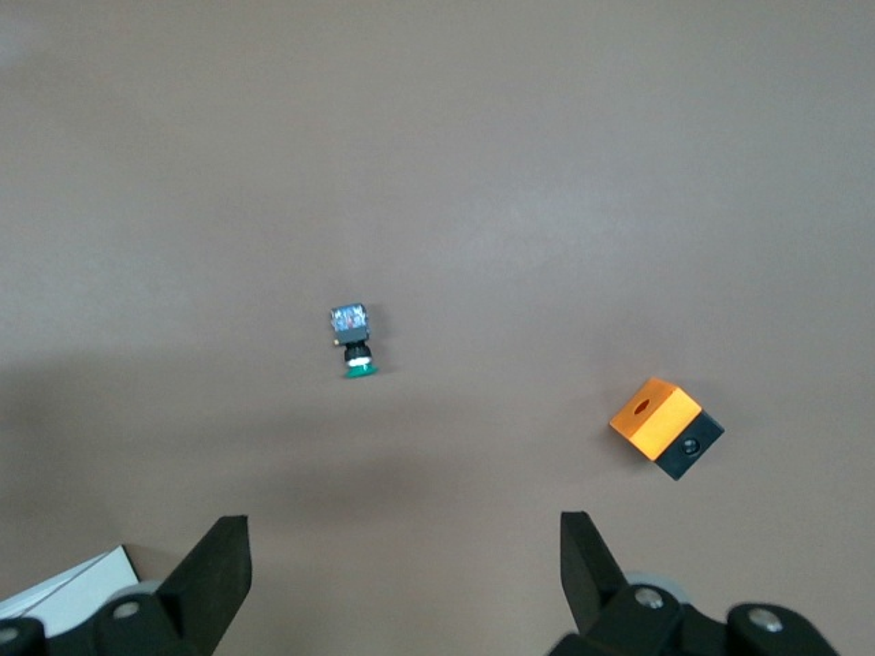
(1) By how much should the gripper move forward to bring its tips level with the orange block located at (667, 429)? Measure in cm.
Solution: 35.0 centimeters
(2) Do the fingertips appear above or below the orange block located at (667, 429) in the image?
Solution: Below
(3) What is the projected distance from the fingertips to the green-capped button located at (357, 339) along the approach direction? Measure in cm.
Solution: 41.7 centimeters
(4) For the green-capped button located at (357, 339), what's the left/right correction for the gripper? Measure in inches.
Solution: 3.0 inches left
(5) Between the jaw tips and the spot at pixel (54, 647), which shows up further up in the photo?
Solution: The jaw tips
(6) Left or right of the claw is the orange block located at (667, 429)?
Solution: Right
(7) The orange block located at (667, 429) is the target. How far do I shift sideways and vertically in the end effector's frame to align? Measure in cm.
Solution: 23.9 centimeters right, 8.0 centimeters down
